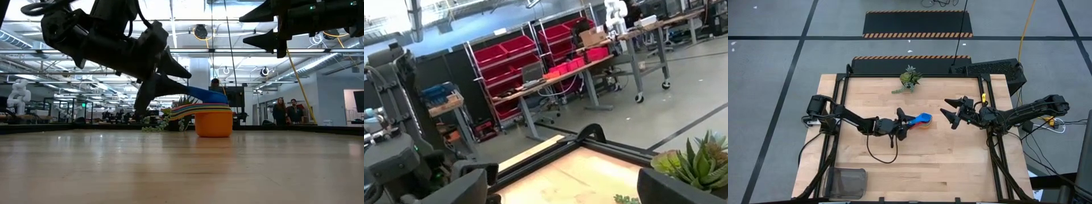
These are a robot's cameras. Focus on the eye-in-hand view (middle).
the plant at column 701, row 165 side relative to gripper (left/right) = right
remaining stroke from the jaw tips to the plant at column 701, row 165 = 194 millimeters
